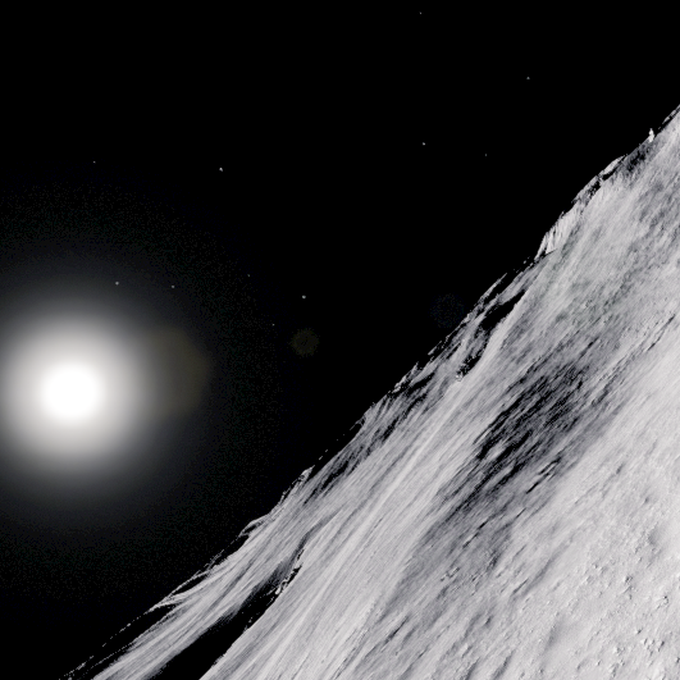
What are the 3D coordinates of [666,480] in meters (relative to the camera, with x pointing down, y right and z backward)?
(2.58, 6.00, -7.17)

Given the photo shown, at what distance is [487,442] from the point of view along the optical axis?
25990 millimetres

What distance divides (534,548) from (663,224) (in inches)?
1881

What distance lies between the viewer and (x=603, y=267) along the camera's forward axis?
176 feet

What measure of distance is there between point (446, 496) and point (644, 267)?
99.5ft

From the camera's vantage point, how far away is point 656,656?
424cm

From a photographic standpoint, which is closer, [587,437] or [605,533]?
[605,533]

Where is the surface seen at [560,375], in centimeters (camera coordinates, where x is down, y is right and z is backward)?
(255, 1576, -2815)

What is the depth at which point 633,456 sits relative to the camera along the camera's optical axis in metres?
9.68

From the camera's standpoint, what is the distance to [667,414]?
9854 mm

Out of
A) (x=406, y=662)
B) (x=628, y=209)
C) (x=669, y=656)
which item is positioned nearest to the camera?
(x=669, y=656)

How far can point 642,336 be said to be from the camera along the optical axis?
844 inches

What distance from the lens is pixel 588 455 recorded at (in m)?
12.9

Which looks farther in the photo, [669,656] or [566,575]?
[566,575]

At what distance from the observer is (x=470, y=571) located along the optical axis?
39.4 feet

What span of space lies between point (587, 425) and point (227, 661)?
68.3 m

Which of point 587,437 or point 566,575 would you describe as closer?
point 566,575

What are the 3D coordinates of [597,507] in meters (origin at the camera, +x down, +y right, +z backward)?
(3.78, 5.84, -8.96)

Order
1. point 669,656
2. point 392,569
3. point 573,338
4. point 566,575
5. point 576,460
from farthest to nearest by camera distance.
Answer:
point 573,338, point 392,569, point 576,460, point 566,575, point 669,656

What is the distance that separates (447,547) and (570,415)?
8.75 metres

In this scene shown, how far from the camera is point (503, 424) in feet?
88.7

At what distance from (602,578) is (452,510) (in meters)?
13.6

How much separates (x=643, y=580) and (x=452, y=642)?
525 cm
